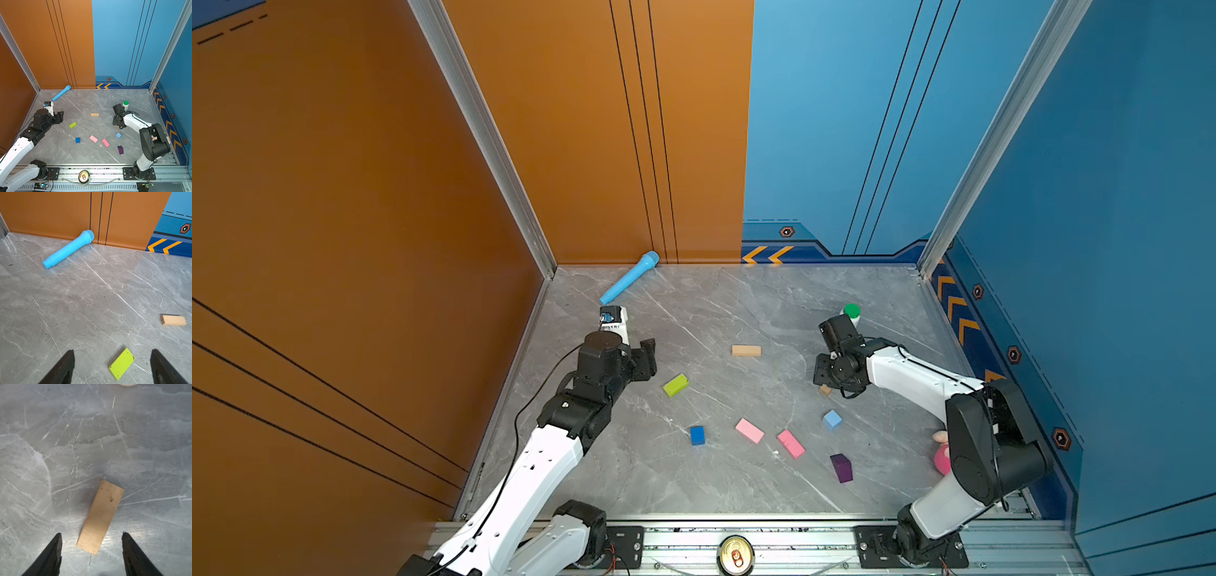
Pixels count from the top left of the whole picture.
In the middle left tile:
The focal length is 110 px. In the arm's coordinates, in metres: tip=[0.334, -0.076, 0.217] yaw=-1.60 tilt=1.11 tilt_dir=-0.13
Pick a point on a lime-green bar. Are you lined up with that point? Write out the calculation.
Lime-green bar: at (121, 364)
Where the gripper would land if lowered vertically: (93, 372)
Gap right in the picture ≈ 0.061 m
Gap up in the picture ≈ 0.015 m
Picture right, in the arm's axes = (cos(yaw), sin(yaw)) = (cos(-1.60), sin(-1.60)) = (-0.029, -1.000)
Picture up, in the arm's axes = (-sin(yaw), cos(yaw)) = (1.000, -0.029)
Move = gap right × picture right + gap up × picture up = 0.061 × (-0.029, -1.000) + 0.015 × (1.000, -0.029) = (0.013, -0.061) m
Goal = tip + move = (0.334, -0.076) + (0.013, -0.061) = (0.347, -0.137) m
Distance to move = √(0.013² + (-0.061)²) = 0.062 m
Lined up (within 0.02 m)? 0.062 ≥ 0.02, so no
